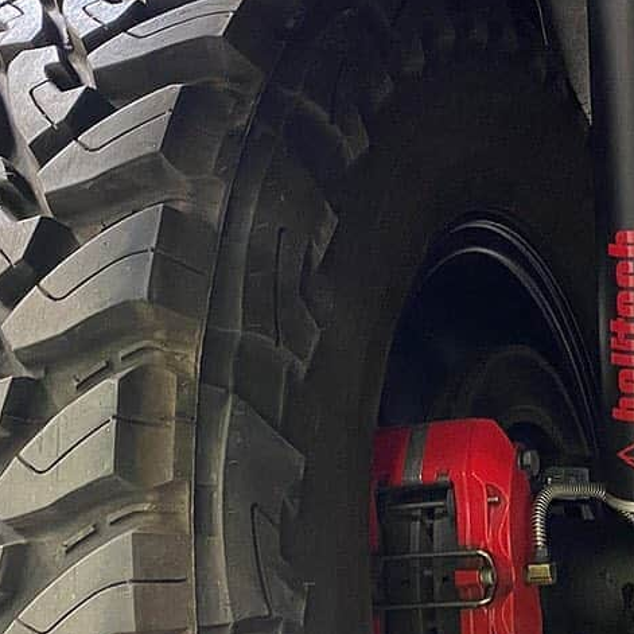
### Does the rear wheel @ column 186, row 606 appear deeper in the image than the black wheel rim @ column 544, row 403?
no

### How far does the tire tread block @ column 119, row 291 sit from the black wheel rim @ column 544, row 403, in meters? Reply in plain English.
The vector from the black wheel rim @ column 544, row 403 to the tire tread block @ column 119, row 291 has a length of 0.68 m.

### How far does the camera sit from the tire tread block @ column 119, row 291, in meters? Reply in plain English.
In this image, the depth of the tire tread block @ column 119, row 291 is roughly 1.36 m.

